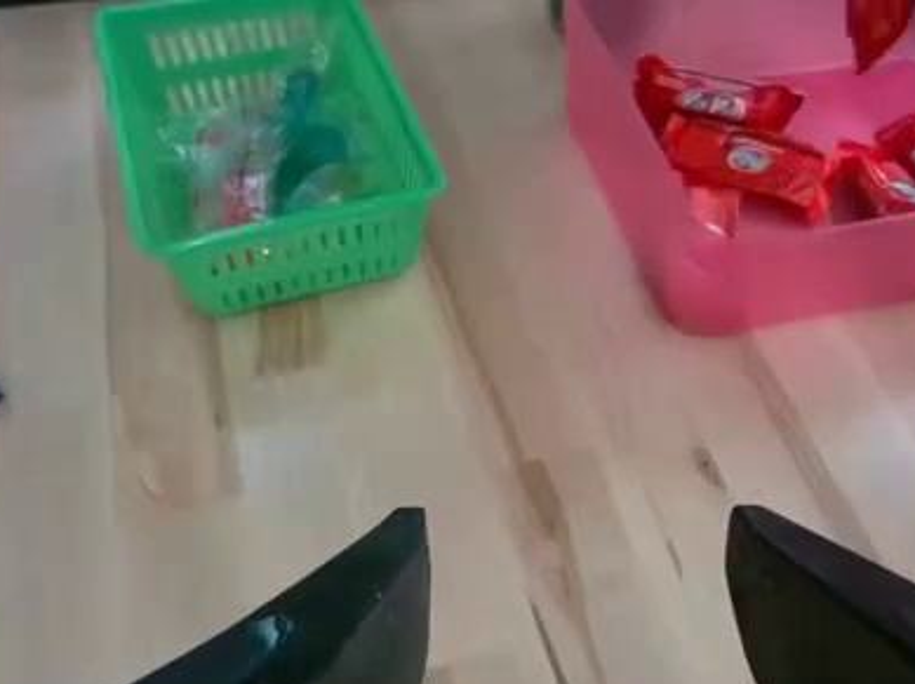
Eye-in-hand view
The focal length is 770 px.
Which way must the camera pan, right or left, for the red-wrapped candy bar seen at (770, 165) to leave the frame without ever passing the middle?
Left
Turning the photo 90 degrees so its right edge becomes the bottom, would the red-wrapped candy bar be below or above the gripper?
Below
